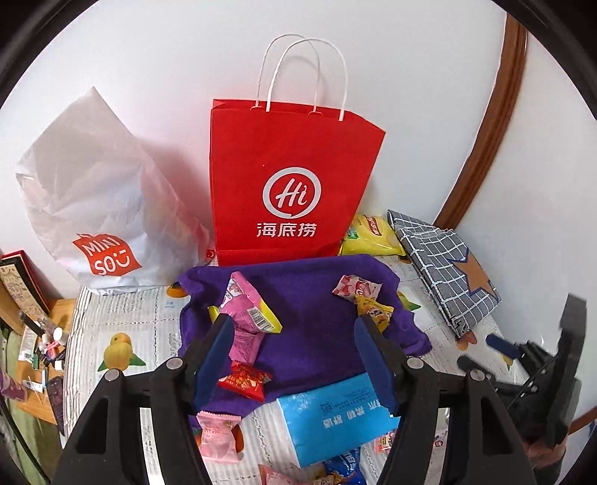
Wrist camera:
Given 15 inches, is the blue box near [335, 414] nearer the camera than that? (Y/N) Answer: Y
Along the viewing direction, how far away is the red paper bag near [290, 187]? Tell me briefly. Answer: Looks like 12.0 inches.
Determine whether the small red packet near [243, 378] is positioned farther from the camera than the purple cloth near [309, 298]. (Y/N) Answer: N
Based on this photo, what's the distance between the red paper bag near [290, 187] and the pink-and-yellow snack bag near [247, 317]? Tell me briefly. Answer: About 7.1 inches apart.
Of the pink-white packet near [356, 288] and the pink-and-yellow snack bag near [247, 317], which sits deeper in the scene? Answer in a sentence. Answer: The pink-white packet is farther.
